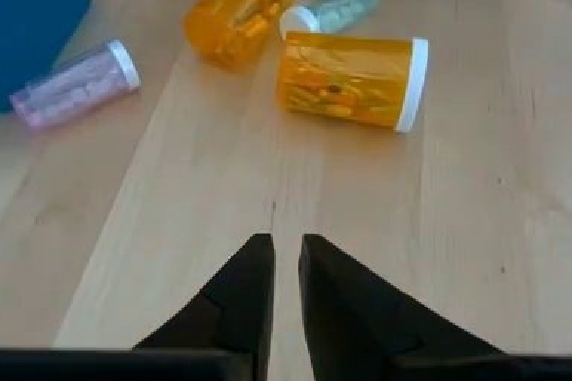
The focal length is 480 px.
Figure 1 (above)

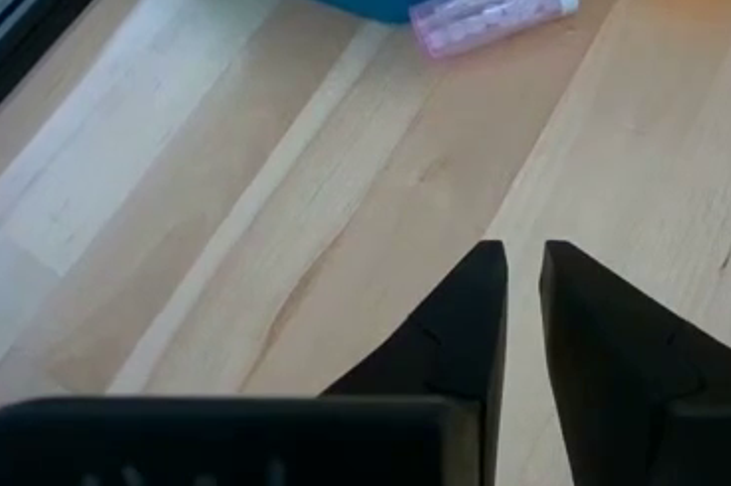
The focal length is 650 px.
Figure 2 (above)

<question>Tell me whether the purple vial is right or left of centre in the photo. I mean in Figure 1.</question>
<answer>left</answer>
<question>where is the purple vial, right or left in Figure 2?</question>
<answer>right</answer>
